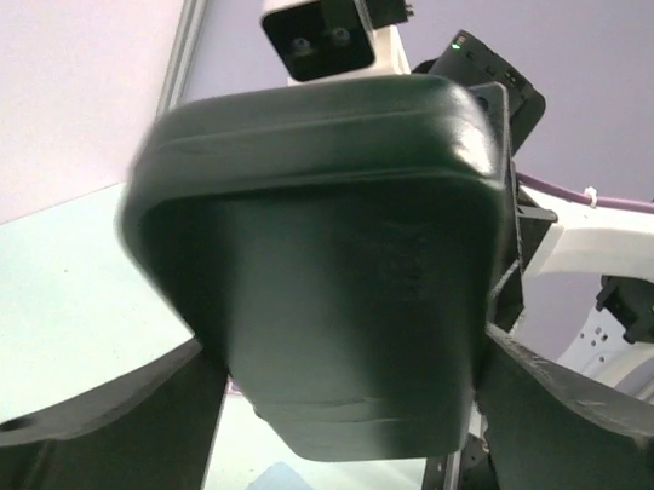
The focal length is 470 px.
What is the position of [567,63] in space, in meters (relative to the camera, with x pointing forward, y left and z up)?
(0.686, -0.355, 0.268)

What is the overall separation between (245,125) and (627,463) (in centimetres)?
7.8

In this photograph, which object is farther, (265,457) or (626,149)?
(626,149)

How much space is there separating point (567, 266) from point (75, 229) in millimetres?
708

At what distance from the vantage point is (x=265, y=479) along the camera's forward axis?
538mm

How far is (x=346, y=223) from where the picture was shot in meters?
0.08

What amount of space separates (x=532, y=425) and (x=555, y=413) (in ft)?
0.04

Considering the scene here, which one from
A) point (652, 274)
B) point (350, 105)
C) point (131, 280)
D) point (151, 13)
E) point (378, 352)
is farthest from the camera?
point (151, 13)

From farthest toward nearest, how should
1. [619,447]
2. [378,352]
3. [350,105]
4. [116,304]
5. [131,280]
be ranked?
[131,280] → [116,304] → [378,352] → [350,105] → [619,447]

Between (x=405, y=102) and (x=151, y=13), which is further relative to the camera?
(x=151, y=13)

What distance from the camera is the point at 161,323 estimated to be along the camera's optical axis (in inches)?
26.52

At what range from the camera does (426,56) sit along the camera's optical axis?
29.48 inches

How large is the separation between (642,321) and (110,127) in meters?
0.82

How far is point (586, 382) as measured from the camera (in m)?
0.09

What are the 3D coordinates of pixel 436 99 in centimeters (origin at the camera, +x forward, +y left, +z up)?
(8.3, -1.9, 2.5)

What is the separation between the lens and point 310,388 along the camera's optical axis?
13.6cm

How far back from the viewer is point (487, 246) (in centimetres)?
8.5

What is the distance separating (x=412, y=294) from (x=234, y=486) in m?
0.51

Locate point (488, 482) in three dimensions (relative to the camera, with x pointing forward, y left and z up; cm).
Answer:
(60.6, -21.6, -31.8)

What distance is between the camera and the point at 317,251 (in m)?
0.09

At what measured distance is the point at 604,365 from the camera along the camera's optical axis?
472 mm

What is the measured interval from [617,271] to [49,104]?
0.72 meters

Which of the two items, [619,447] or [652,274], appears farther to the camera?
[652,274]
